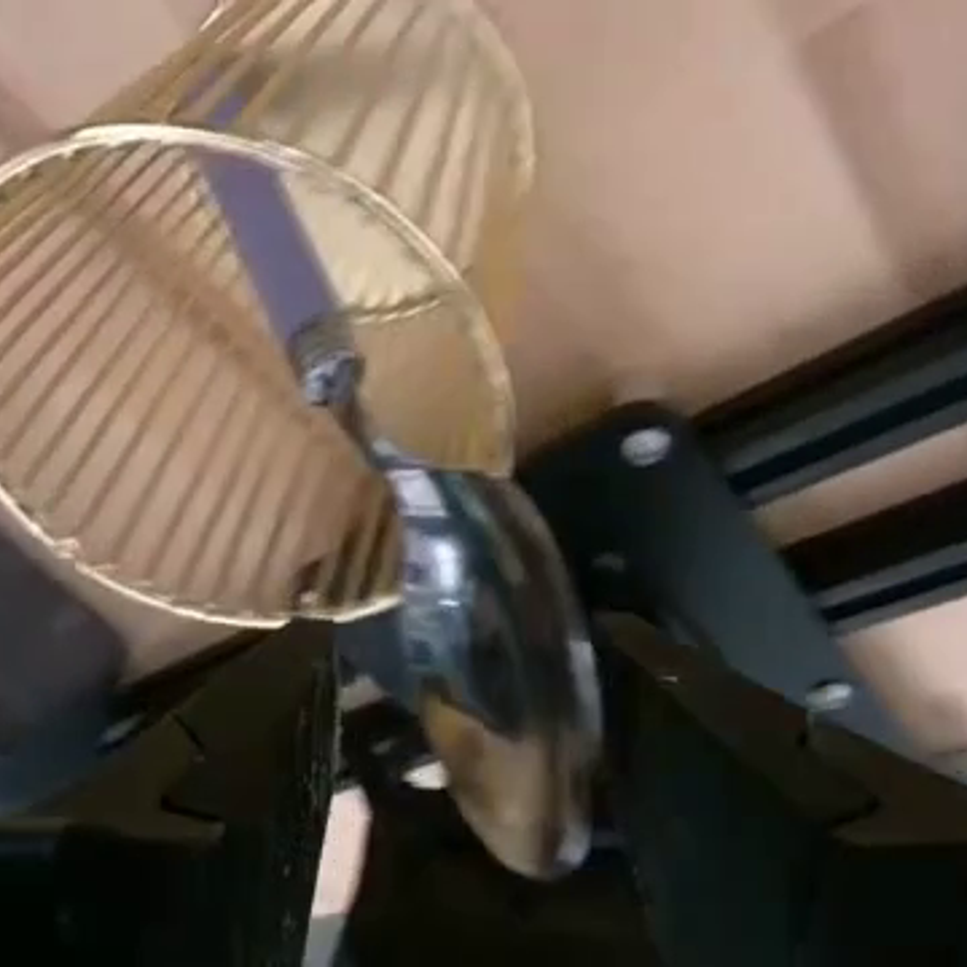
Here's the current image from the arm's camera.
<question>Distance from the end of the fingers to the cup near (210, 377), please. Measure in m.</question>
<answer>0.149 m</answer>
